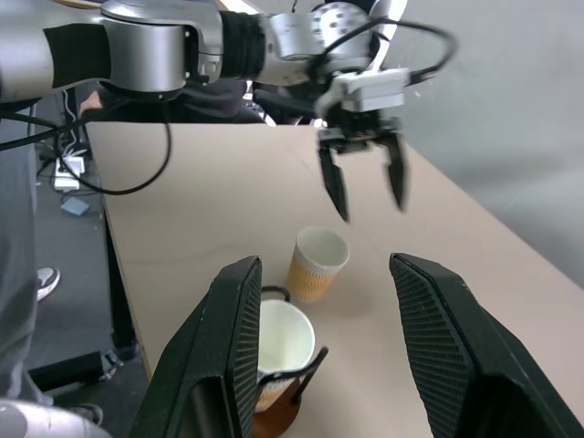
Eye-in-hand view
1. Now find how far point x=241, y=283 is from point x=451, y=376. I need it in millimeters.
46 mm
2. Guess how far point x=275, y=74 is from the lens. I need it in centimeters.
33.9 cm
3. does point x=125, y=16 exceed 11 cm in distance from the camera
yes
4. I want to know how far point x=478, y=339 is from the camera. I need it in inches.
2.6 in
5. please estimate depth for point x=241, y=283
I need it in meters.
0.081 m
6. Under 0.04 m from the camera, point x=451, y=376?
no
